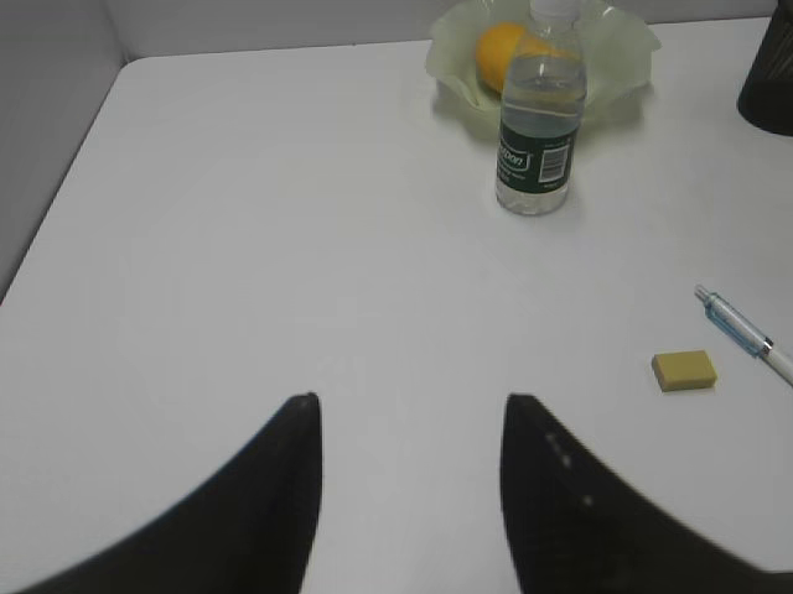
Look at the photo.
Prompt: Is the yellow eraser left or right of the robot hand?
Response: right

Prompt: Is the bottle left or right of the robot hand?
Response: right

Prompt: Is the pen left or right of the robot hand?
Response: right

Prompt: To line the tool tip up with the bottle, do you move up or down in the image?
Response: up

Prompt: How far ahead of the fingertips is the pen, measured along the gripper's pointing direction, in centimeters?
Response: 27.6

